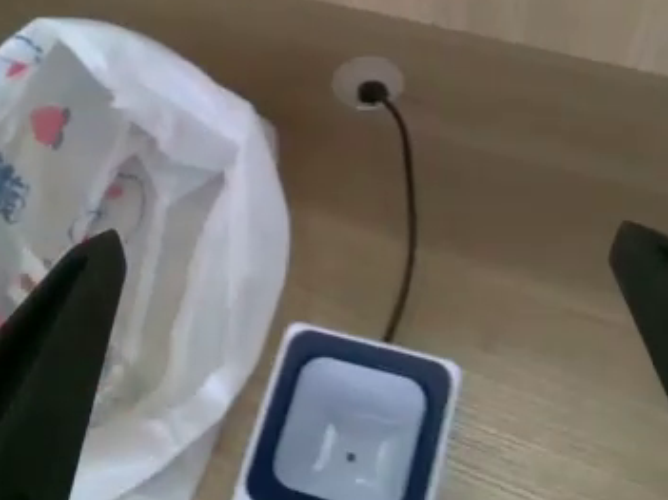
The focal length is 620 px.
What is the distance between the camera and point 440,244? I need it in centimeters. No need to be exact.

It's roughly 42 cm from the lens.

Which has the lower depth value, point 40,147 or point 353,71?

Point 40,147.

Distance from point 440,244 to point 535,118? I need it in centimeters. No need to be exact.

Close to 14 cm.

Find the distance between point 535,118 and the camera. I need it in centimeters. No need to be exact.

It's roughly 47 cm from the lens.

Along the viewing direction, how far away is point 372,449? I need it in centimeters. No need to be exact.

Estimated at 29 cm.

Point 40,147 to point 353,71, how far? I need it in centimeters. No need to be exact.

The distance is about 25 cm.

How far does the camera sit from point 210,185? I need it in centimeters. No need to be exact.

Its depth is about 44 cm.

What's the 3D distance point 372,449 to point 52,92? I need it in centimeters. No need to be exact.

31 cm

